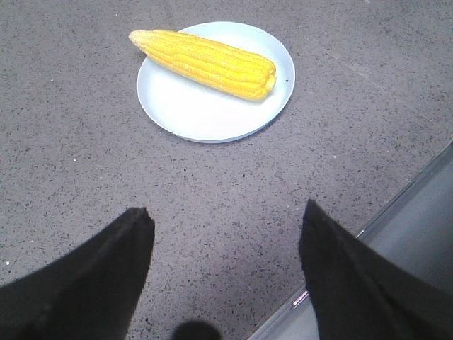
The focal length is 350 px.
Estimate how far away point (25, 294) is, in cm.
6.7
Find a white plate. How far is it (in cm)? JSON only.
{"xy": [197, 112], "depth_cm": 39.5}
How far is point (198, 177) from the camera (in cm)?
35.6
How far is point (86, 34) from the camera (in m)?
0.488
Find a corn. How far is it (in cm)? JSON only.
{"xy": [239, 72], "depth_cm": 36.8}
